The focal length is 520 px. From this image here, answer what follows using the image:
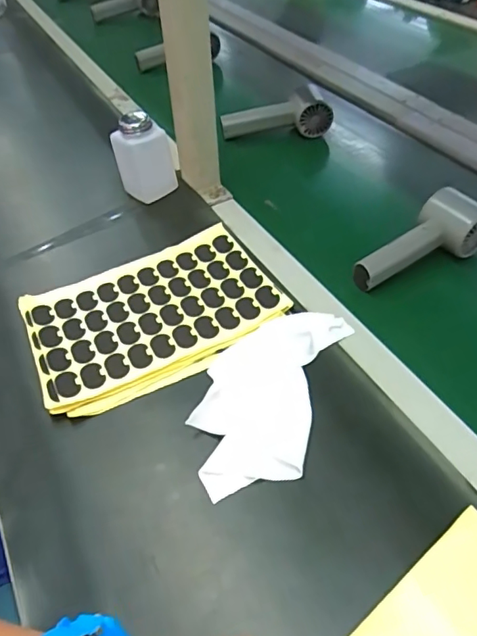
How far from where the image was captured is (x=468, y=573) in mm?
329

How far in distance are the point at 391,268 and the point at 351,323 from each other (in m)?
0.077

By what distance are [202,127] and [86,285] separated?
235 millimetres

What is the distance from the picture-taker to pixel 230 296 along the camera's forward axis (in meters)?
0.516

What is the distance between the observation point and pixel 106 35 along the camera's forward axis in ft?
4.044

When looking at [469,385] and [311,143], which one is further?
[311,143]

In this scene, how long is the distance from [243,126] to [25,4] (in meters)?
0.914

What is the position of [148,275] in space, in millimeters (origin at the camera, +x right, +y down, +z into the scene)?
(-95, -44, 551)

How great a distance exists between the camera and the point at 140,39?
123.6cm

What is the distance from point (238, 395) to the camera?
425 millimetres

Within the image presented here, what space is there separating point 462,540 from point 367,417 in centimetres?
10.8

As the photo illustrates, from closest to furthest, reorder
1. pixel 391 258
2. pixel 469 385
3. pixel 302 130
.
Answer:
pixel 469 385, pixel 391 258, pixel 302 130

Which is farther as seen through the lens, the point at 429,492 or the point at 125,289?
the point at 125,289

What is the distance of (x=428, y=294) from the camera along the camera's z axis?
50.7 centimetres

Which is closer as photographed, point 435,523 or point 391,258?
point 435,523

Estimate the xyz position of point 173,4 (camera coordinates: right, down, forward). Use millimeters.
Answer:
(-67, -325, 538)

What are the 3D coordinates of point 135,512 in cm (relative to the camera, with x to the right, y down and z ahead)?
(-7.5, 14.0, 38.0)

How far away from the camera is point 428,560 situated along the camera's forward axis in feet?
1.109

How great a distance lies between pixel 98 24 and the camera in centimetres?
120.7

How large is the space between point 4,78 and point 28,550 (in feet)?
3.230

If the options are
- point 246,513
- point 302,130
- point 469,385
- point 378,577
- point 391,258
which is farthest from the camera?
point 302,130

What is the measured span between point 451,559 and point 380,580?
0.048 m

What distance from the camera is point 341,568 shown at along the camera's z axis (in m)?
0.345
